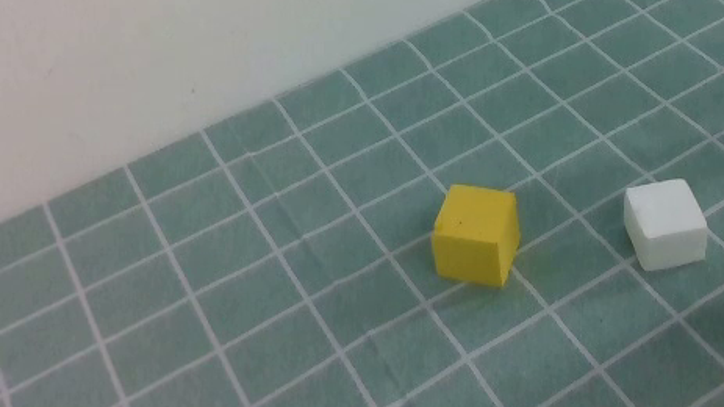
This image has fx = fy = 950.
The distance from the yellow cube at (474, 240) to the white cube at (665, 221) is 9.6 centimeters.
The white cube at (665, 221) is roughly 3.9 centimeters across.
